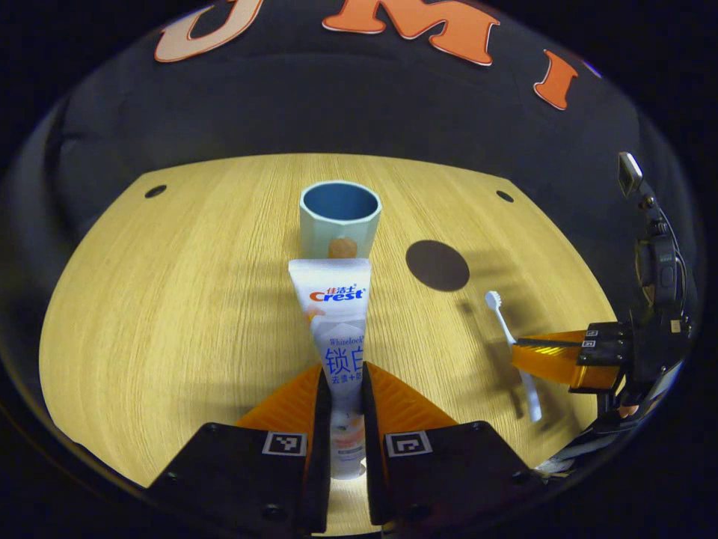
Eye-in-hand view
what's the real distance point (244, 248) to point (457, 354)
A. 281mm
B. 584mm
A

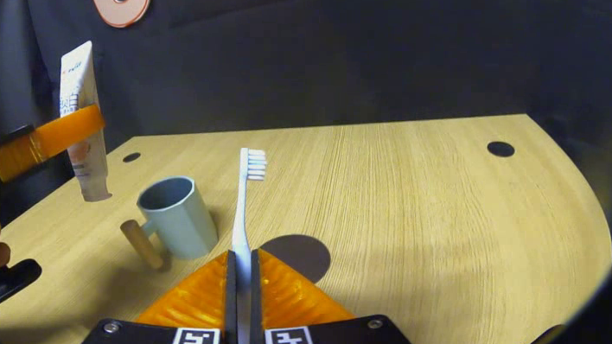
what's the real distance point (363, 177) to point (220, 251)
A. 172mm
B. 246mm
B

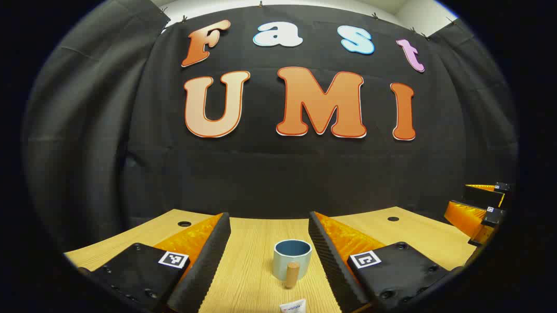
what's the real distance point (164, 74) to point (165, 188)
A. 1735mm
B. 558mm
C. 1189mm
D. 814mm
D

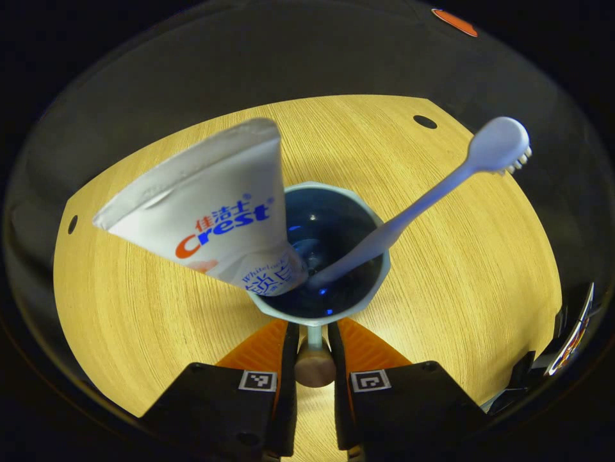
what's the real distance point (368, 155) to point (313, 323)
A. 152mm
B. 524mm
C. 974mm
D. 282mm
D

